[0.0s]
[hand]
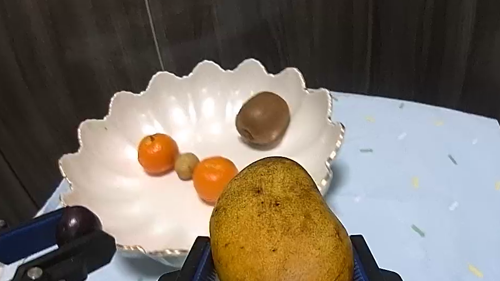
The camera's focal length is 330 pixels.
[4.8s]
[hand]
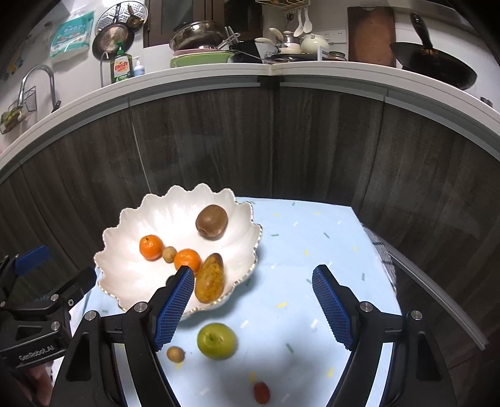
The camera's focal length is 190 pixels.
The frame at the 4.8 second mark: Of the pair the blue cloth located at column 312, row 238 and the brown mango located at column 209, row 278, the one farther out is the blue cloth.
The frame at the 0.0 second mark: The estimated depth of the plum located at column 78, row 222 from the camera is 5.2 in.
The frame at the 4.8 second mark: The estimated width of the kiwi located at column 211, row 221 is 2.2 in.
